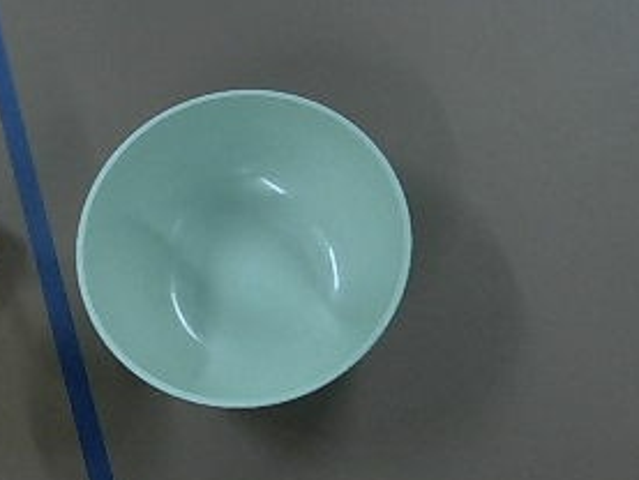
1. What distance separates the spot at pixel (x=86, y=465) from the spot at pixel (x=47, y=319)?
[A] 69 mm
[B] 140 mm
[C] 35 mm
[A] 69 mm
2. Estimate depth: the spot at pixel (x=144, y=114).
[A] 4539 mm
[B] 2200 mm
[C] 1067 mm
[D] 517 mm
[D] 517 mm
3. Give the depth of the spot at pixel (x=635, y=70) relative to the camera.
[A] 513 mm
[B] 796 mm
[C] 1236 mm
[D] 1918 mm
[A] 513 mm
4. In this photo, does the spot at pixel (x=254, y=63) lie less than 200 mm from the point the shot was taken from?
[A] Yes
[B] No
[B] No
